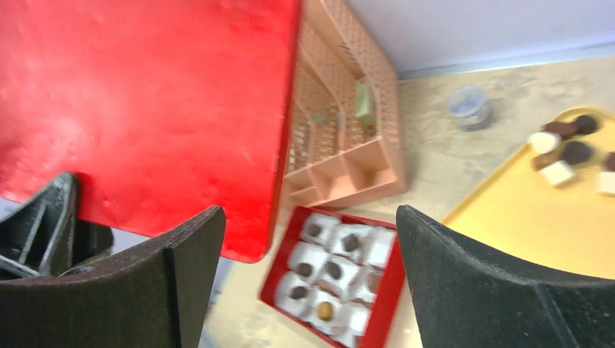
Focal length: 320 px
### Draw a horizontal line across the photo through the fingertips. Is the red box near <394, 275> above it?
No.

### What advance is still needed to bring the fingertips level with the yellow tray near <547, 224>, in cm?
12 centimeters.

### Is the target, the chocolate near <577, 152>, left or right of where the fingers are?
Right.

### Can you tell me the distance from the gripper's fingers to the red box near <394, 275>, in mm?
361 millimeters.

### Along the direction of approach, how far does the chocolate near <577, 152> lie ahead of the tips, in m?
0.19 meters.

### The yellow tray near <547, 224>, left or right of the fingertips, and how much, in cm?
30 centimeters right.

